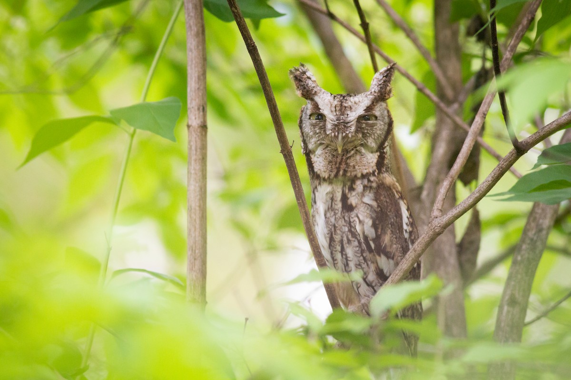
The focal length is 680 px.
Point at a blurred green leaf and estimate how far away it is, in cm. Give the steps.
Pixel: (59, 133)
Opposite edges: (19, 166), (109, 117)
Apparent span = √((109 - 19)² + (166 - 117)²) = 102 px
Actual span ≈ 6.7 cm
Depth = focal length × actual span / apparent span = 680 × 6.7 / 102 = 44.7 cm
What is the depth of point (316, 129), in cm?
56.6
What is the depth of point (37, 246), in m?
0.310
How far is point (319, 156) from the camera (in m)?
0.576
